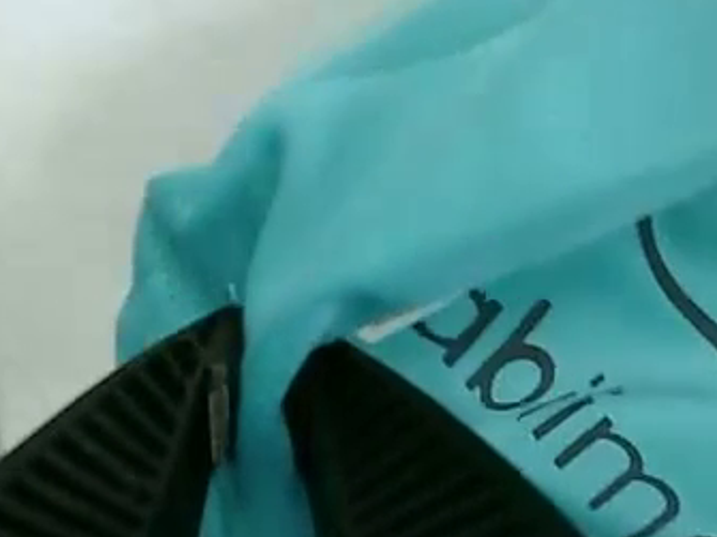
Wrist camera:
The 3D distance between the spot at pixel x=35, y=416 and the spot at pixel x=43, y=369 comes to 1.1 cm.
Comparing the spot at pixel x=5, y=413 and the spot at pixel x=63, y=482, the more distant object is the spot at pixel x=5, y=413.
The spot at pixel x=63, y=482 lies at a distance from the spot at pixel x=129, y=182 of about 10.7 cm.
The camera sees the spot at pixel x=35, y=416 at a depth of 20.8 cm.
